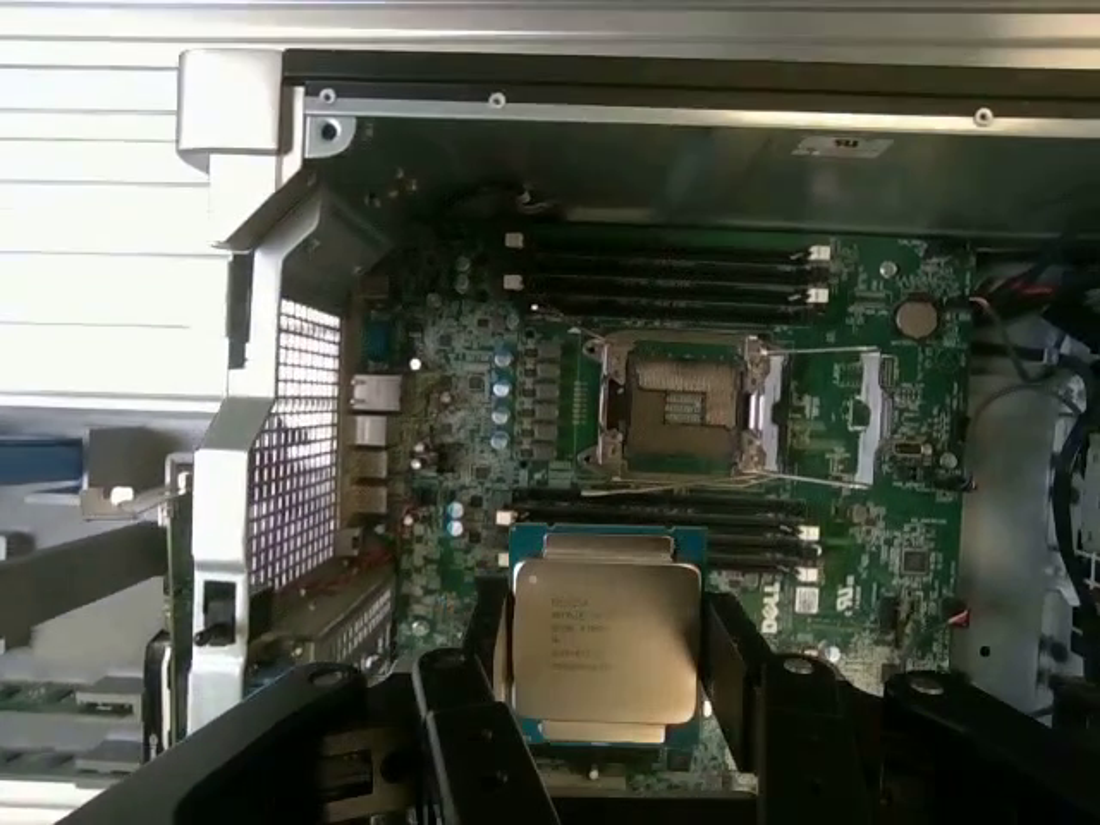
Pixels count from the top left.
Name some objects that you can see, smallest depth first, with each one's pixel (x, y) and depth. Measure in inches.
- metal CPU socket: [602, 650]; 5.3 in
- black cable: [1075, 444]; 11.7 in
- black cable: [482, 198]; 12.5 in
- black RAM slot: [636, 253]; 13.5 in
- black cable: [1076, 365]; 13.6 in
- black RAM slot: [626, 308]; 13.6 in
- black RAM slot: [734, 561]; 13.6 in
- black RAM slot: [549, 289]; 13.6 in
- green computer motherboard: [800, 401]; 13.6 in
- black cable: [1052, 253]; 13.6 in
- metal CPU socket: [700, 404]; 13.6 in
- black RAM slot: [550, 513]; 13.6 in
- black cable: [983, 348]; 13.8 in

